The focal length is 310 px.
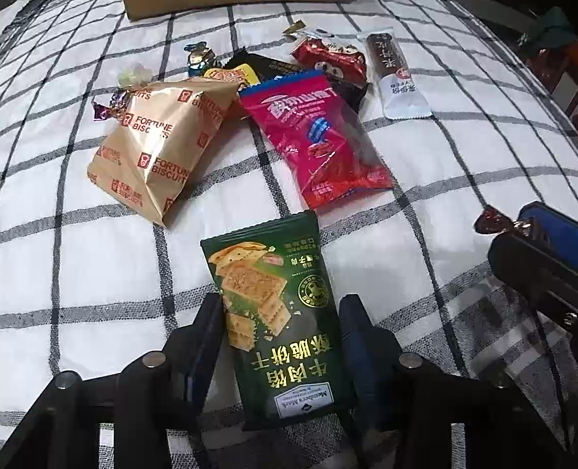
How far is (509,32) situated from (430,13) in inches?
110.32

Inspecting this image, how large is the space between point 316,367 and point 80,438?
8.1 cm

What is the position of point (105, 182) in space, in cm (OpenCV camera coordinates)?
(-9.6, -2.7, 14.2)

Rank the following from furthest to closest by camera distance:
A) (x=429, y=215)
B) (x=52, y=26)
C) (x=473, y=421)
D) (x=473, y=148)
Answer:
(x=52, y=26) > (x=473, y=148) > (x=429, y=215) > (x=473, y=421)

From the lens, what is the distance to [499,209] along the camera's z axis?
0.528ft

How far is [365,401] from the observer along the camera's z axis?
73 millimetres

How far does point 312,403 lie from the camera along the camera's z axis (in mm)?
101

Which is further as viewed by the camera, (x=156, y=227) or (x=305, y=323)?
(x=156, y=227)

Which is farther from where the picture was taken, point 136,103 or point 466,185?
point 466,185

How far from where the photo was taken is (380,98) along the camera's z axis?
19.0 centimetres

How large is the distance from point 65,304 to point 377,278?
5.84 inches

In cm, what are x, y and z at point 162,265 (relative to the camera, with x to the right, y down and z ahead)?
(-5.7, 1.4, 13.2)

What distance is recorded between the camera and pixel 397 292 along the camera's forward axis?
135 mm

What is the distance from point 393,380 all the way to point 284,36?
251 millimetres

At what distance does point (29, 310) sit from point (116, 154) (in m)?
0.09

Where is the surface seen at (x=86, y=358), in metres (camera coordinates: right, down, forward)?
(-0.089, 0.057, 0.110)

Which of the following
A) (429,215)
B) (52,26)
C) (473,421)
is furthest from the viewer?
(52,26)

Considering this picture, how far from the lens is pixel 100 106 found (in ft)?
0.47

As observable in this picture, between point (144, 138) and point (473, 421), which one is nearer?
point (473, 421)

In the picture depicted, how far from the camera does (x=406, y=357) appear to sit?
0.08 m

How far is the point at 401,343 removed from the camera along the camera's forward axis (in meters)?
0.12

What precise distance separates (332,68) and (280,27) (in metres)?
0.08

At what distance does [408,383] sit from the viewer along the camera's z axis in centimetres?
7.0
